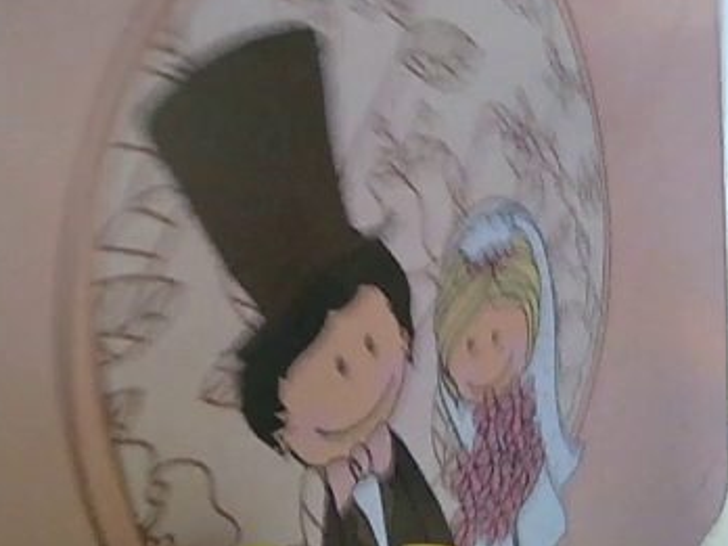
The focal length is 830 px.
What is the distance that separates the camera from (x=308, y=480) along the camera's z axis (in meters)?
0.10

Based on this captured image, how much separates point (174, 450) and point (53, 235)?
0.083 ft

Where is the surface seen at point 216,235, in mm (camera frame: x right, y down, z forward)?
(-15, -4, 82)

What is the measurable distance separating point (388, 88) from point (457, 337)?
3.9 centimetres

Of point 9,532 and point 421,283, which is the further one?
point 421,283

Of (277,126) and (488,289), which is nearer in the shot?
(277,126)

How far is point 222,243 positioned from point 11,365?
0.081ft

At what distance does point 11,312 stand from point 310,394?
0.04 metres

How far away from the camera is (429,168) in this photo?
11.1cm

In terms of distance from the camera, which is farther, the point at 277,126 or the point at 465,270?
the point at 465,270

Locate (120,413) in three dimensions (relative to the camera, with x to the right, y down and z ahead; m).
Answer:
(-0.022, 0.013, 0.074)

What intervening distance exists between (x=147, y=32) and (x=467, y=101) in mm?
56

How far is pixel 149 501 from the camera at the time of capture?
0.08 meters

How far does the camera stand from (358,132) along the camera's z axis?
0.10 meters

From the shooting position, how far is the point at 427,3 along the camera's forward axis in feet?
0.35

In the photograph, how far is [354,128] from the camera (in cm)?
9.6

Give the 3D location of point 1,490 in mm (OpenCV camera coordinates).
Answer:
(-30, 18, 65)

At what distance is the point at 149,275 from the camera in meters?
0.08

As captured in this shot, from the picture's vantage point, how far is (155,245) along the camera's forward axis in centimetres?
7.6

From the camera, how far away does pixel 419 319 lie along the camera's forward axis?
0.11m
